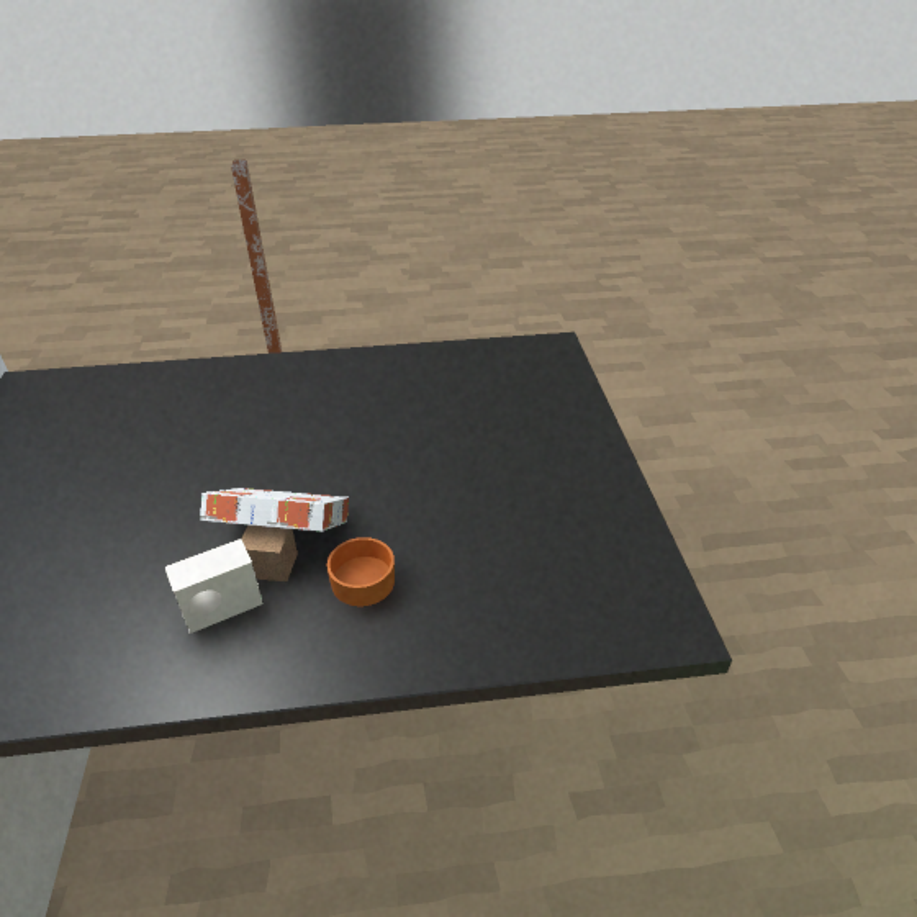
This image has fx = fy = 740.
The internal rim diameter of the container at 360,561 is 0.077 m.
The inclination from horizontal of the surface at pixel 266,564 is 90°.
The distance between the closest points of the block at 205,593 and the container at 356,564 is 0.085 m.
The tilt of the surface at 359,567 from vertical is 89°.
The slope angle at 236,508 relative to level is 51°.
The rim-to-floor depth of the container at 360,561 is 0.031 m.
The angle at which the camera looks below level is 40°.
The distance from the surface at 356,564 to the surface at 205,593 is 0.189 m.
